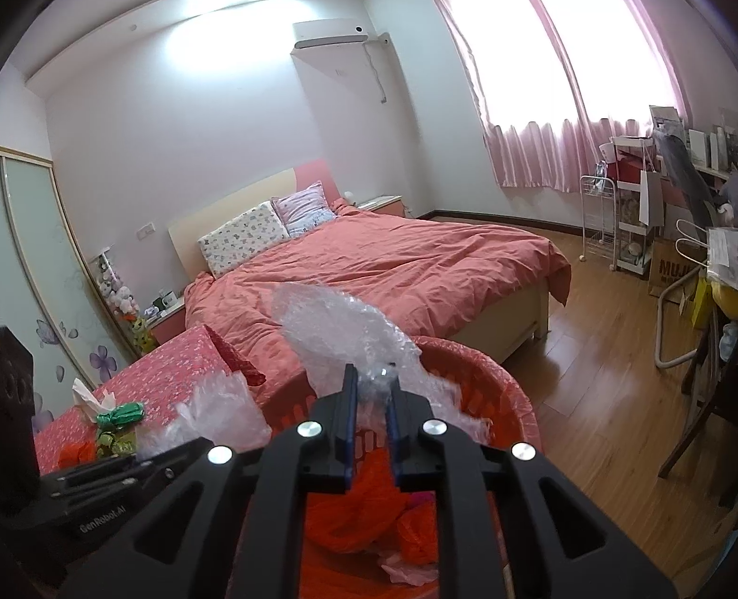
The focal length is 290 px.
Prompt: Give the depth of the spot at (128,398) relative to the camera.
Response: 35.5 centimetres

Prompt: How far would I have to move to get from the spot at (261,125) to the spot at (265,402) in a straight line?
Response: 259.5 centimetres

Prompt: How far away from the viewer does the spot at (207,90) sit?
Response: 176.2 centimetres

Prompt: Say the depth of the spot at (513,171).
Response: 203.0 centimetres

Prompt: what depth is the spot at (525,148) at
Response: 181.4 centimetres

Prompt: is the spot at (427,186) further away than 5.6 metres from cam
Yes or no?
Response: no

